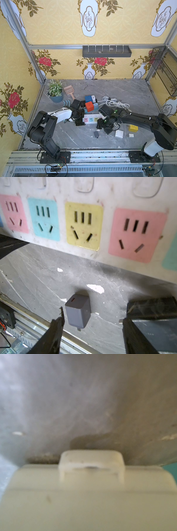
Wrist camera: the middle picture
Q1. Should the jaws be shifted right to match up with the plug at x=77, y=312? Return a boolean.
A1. False

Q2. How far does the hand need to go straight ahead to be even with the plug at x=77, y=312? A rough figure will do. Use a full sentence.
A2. To be level with the plug at x=77, y=312, the gripper must still advance 3 centimeters.

